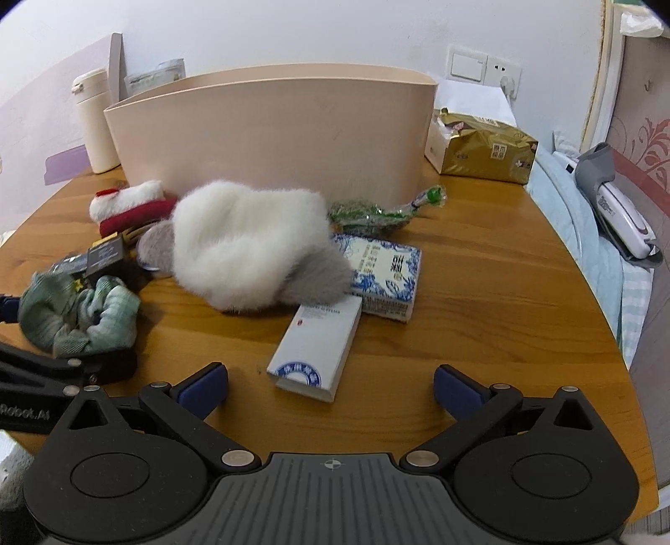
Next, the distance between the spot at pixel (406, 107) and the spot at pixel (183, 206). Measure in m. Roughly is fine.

~0.15 m

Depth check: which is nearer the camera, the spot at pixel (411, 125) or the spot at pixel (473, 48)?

the spot at pixel (411, 125)

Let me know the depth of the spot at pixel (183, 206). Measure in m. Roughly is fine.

~0.17 m

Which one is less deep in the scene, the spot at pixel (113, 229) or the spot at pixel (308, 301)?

the spot at pixel (308, 301)

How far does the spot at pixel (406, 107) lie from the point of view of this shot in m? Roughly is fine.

~0.17 m

